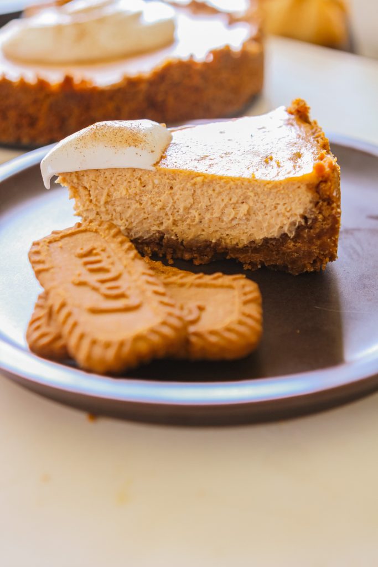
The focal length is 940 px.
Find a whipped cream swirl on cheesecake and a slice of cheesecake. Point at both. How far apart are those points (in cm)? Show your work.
Whipped cream swirl on cheesecake: at (108, 147), depth ~ 34.0 cm
Slice of cheesecake: at (212, 187), depth ~ 33.6 cm
Difference across the image ~ 4.1 cm
Depth difference = 34.0 - 33.6 = 0.4 cm
Distance = sqrt(difference across the image**2 + depth difference**2) = sqrt(4.1**2 + 0.4**2) = 4.1 cm
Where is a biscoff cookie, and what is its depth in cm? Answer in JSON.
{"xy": [105, 298], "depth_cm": 29.4}
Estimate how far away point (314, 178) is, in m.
0.325
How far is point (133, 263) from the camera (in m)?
0.311
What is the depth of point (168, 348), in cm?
28.3
